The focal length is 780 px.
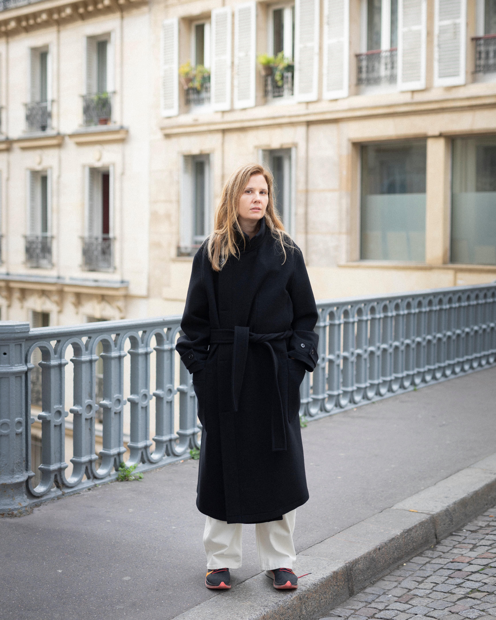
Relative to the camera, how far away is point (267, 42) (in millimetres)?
17656

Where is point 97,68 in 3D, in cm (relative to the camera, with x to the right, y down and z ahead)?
(-405, -649, 2089)

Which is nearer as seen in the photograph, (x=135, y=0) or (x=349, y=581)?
(x=349, y=581)

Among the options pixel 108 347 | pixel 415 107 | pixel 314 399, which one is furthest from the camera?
pixel 415 107

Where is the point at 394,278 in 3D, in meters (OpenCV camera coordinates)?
(2.96, -0.64, 15.73)

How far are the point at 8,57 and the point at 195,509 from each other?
20.8 meters

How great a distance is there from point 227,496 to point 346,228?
1344cm

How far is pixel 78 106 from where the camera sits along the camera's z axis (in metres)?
20.9

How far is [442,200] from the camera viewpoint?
15258 millimetres

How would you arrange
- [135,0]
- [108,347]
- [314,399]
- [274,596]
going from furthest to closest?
[135,0] > [314,399] > [108,347] > [274,596]

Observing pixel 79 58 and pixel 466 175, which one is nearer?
pixel 466 175

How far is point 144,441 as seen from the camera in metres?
5.67

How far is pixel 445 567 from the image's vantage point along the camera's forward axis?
438 cm

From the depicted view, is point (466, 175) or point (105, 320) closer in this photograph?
point (466, 175)

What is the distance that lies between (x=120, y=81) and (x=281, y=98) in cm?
478

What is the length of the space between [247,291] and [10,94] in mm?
21215

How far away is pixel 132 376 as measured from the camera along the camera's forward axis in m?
5.65

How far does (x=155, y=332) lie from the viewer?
5820 mm

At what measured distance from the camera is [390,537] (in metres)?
4.38

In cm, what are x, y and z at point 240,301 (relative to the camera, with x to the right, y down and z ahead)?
(-3, -4, 354)

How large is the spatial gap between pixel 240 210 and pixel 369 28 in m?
14.0

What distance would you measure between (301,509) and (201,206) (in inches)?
585

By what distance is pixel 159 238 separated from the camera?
63.6ft
